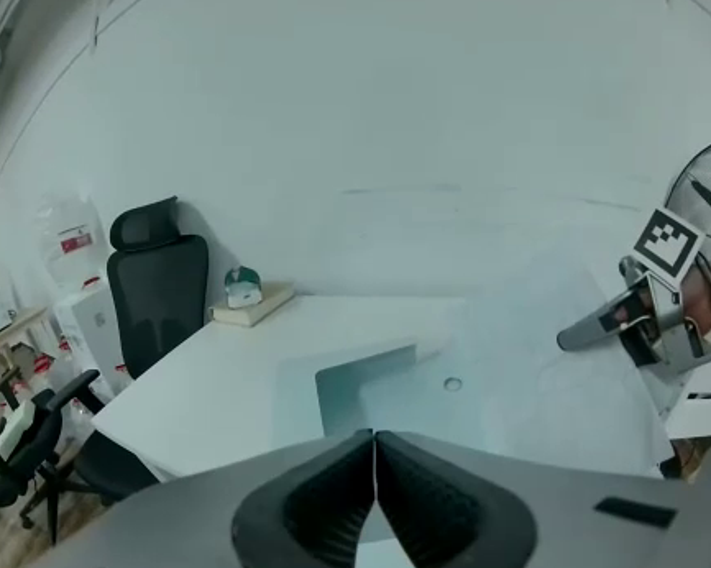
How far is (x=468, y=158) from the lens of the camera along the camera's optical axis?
2.039ft

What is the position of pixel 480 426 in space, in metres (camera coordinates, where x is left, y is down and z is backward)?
(-0.172, 0.196, -0.287)

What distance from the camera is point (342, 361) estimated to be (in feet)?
1.24

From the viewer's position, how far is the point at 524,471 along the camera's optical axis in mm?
54

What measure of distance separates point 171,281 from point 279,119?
0.66 metres

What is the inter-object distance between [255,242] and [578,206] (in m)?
1.05

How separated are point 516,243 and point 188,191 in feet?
3.70

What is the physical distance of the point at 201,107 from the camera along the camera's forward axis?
27.47 inches

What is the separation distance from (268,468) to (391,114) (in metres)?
0.78

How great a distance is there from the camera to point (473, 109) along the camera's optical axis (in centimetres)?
57.4

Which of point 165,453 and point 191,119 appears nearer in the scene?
point 165,453

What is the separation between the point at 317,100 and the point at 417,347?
28.54 inches

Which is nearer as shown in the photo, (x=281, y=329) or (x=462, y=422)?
(x=462, y=422)

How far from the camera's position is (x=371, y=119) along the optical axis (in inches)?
25.10

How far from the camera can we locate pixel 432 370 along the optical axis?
0.41m

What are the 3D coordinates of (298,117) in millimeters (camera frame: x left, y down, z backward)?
(174, -497, -670)

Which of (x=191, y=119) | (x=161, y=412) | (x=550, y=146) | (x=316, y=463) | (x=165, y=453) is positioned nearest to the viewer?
(x=316, y=463)

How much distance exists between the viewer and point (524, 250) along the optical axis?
2.167ft

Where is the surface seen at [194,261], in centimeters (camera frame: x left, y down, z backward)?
(55.3, -8.3, -78.4)

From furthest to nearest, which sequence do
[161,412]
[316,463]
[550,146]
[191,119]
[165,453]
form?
[191,119], [550,146], [161,412], [165,453], [316,463]

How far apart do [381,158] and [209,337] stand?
677 millimetres

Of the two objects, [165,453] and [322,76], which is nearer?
[165,453]

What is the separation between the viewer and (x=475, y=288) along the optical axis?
0.72 m
